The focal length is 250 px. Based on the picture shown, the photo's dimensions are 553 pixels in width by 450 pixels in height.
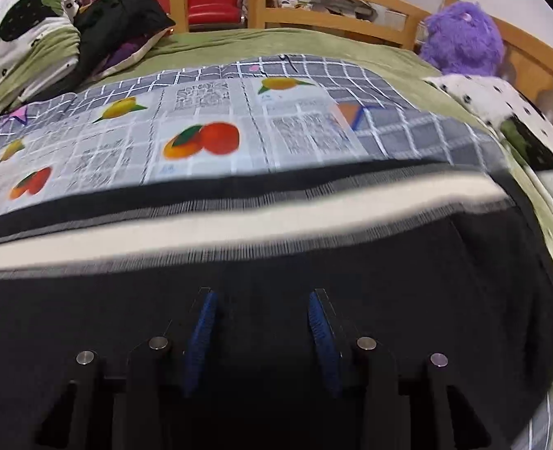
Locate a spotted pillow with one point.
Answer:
[524,124]

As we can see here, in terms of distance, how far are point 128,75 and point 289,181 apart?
21.06 inches

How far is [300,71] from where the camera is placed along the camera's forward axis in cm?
40.6

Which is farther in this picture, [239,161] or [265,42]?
[265,42]

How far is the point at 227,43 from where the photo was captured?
572 mm

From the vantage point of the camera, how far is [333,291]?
14.0 centimetres

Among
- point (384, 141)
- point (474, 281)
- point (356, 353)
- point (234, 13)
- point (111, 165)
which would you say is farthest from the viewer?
point (234, 13)

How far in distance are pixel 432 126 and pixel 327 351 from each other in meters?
0.299

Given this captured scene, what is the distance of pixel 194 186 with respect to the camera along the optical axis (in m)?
0.183

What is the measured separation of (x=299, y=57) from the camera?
428mm

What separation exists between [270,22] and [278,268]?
3.104 feet

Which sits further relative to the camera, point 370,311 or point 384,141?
point 384,141

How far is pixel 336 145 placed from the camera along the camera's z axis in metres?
0.256

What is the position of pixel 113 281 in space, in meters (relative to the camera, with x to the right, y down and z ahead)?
(-0.103, 0.036, 0.134)

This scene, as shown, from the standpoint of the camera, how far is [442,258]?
0.491ft

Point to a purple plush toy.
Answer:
(462, 38)

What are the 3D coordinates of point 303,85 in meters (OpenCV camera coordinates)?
(0.043, -0.210, 0.339)

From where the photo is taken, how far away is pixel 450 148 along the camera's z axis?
245 mm

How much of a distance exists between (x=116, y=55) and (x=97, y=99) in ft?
0.719
